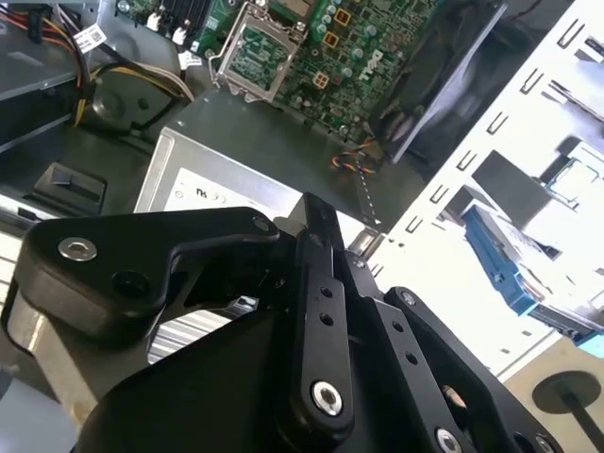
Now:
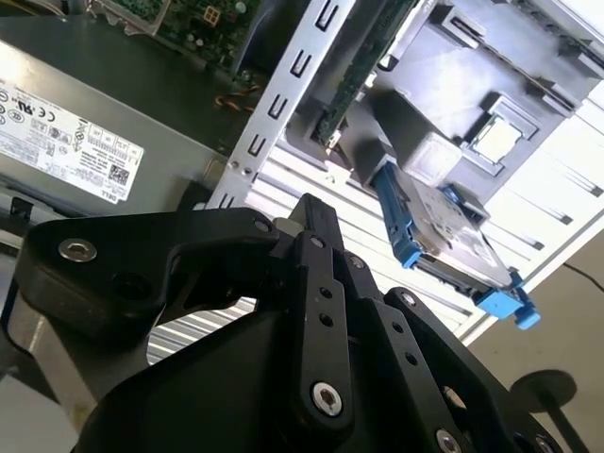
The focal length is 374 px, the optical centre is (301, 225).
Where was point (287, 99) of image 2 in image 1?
[448, 188]
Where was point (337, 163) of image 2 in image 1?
[454, 222]
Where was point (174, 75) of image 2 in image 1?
[294, 139]
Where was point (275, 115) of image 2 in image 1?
[435, 201]
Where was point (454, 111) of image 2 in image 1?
[533, 156]
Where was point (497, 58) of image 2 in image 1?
[582, 110]
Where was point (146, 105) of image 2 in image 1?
[302, 184]
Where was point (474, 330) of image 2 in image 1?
[532, 349]
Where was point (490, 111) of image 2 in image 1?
[569, 156]
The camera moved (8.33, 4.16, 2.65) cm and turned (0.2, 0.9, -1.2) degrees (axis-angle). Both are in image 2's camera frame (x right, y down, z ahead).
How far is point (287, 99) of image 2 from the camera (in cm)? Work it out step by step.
In image 1: (448, 188)
Lens distortion: small
Corrected for the turn = (448, 188) rotated by (-0.2, -0.9, 1.2) degrees = (442, 193)
Shift in x = 442 - 287 = 155 px
Pixels from centre = 442 - 301 = 141 px
Depth = (focal length * move right - pixels from centre * move ahead) / shift = (374 * 8.33 - 141 * 2.65) / 155 = (3115.42 - 373.65) / 155 = 2741.77 / 155 = 17.7 cm
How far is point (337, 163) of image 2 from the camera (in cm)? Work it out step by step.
In image 1: (454, 222)
Lens distortion: small
Corrected for the turn = (454, 222) rotated by (-0.2, -0.9, 1.2) degrees = (447, 226)
Shift in x = 447 - 337 = 110 px
Pixels from centre = 447 - 301 = 146 px
Depth = (focal length * move right - pixels from centre * move ahead) / shift = (374 * 8.33 - 146 * 2.65) / 110 = (3115.42 - 386.9) / 110 = 2728.52 / 110 = 24.8 cm
